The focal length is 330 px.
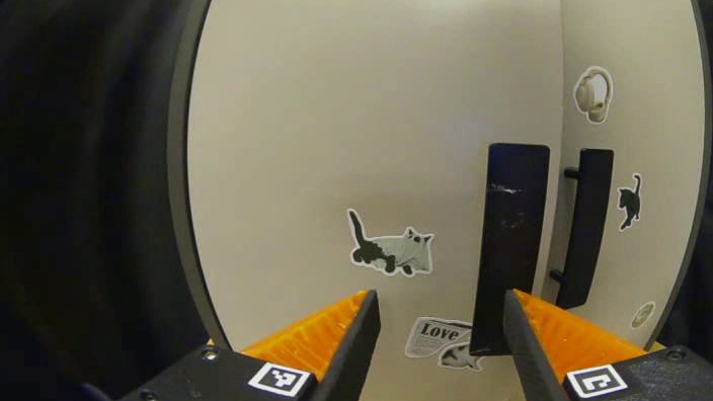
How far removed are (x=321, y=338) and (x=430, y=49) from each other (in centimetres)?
15.5

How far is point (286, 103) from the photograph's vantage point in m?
0.16

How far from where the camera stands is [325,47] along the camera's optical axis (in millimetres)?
146

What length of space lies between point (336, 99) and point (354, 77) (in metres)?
0.01

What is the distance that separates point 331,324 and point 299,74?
13.3 centimetres

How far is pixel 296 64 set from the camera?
15.1 centimetres

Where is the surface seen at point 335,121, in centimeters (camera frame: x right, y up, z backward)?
(-1.1, 4.3, -15.5)

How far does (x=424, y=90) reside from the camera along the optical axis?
144 mm

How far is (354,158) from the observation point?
15.8 centimetres

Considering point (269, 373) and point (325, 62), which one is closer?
point (269, 373)

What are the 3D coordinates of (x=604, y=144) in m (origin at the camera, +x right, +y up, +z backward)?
(0.168, 0.039, -0.171)

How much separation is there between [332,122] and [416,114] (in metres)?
0.04

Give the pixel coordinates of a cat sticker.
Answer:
[391, 251]

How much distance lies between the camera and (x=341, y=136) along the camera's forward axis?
15.6cm

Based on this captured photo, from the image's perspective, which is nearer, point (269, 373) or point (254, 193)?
point (269, 373)

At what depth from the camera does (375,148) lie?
0.15 metres

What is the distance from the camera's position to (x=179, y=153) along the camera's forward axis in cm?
17.3

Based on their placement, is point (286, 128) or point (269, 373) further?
point (286, 128)
